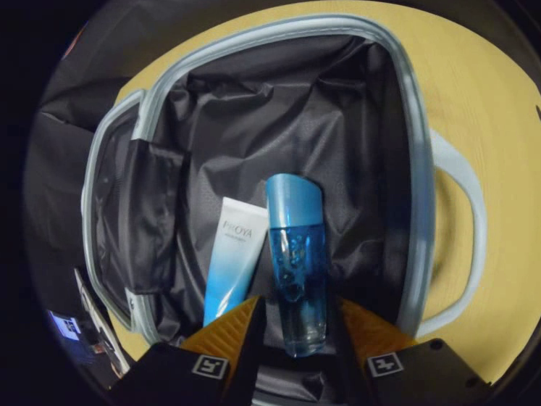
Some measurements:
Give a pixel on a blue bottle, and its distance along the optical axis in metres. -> (297, 265), 0.14 m
